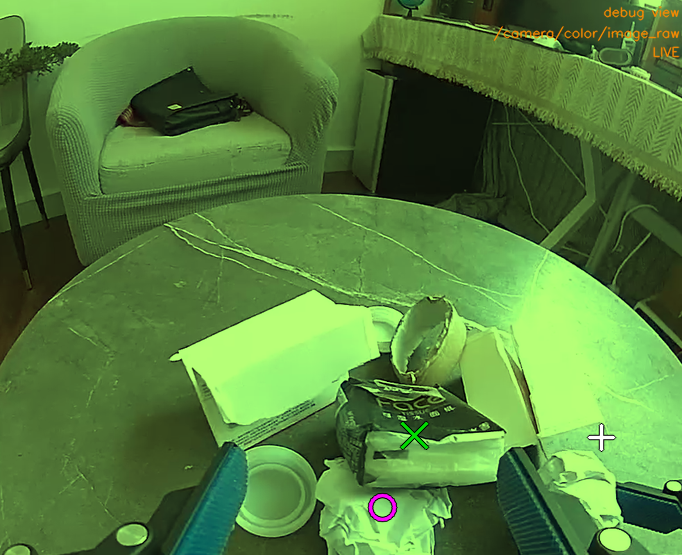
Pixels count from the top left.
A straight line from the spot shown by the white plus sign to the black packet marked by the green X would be 14.7 cm long.
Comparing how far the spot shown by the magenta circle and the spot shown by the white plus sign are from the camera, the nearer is the spot shown by the magenta circle.
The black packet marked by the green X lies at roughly 13.1 cm from the camera.
